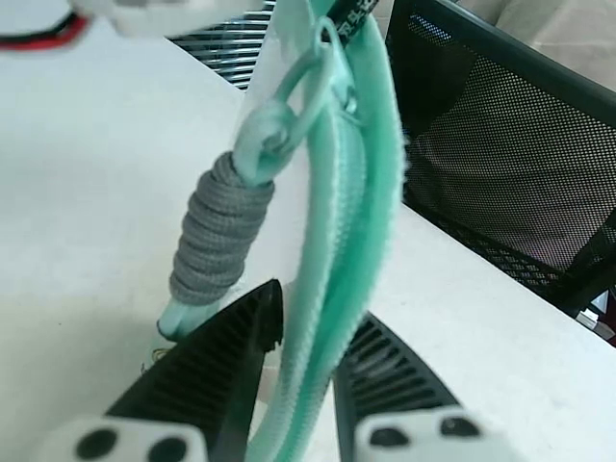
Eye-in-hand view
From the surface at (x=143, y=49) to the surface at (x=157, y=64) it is 2.7 centimeters.
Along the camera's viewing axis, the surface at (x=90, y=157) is 30.5 centimeters out.
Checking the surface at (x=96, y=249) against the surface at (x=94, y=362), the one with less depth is the surface at (x=94, y=362).
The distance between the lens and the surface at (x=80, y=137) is 31.4 centimeters.
